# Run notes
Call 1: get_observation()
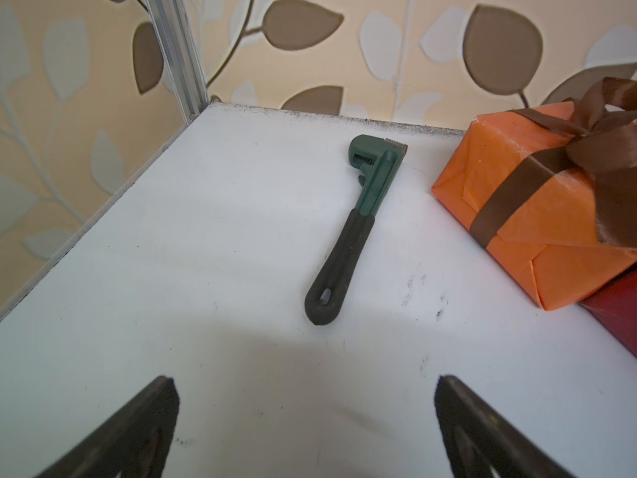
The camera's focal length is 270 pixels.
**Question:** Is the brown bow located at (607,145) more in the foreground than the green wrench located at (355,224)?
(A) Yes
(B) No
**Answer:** A

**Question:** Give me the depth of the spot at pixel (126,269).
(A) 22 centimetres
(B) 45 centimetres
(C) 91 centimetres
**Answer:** A

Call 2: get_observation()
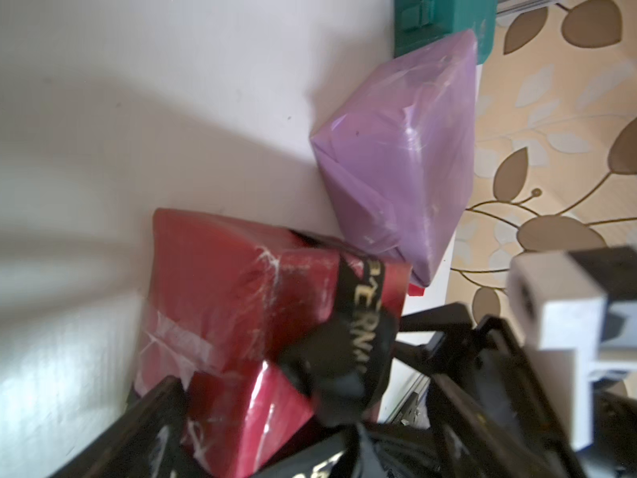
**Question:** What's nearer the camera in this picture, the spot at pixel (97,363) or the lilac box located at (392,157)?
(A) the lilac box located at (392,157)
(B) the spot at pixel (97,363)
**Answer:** B

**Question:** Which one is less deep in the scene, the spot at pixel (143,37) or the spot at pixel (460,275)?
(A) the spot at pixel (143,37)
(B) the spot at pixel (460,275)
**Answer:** A

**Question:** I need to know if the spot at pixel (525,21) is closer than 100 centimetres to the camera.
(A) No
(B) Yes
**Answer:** B

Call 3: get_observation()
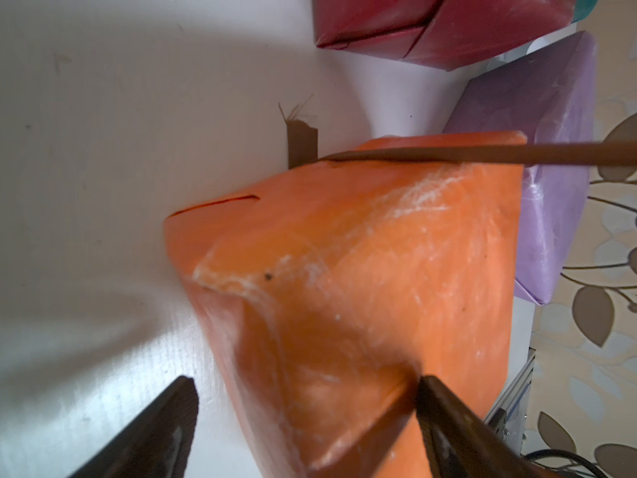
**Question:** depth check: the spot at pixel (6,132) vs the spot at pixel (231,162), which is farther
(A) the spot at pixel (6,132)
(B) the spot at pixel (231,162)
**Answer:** B

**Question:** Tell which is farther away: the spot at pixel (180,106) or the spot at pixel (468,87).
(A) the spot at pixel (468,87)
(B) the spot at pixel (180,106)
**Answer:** A

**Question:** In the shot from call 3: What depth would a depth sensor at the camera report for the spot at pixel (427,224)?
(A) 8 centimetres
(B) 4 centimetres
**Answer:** A

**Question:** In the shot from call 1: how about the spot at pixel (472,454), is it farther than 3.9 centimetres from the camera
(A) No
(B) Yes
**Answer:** B

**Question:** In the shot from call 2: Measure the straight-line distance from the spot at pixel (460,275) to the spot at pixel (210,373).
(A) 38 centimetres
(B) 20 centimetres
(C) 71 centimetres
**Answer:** C

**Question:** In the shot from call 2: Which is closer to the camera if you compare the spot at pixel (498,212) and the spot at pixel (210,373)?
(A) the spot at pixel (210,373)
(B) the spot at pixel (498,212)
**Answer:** A

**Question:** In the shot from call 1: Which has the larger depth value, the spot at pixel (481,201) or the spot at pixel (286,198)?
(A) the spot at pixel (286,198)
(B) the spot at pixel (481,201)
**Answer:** A

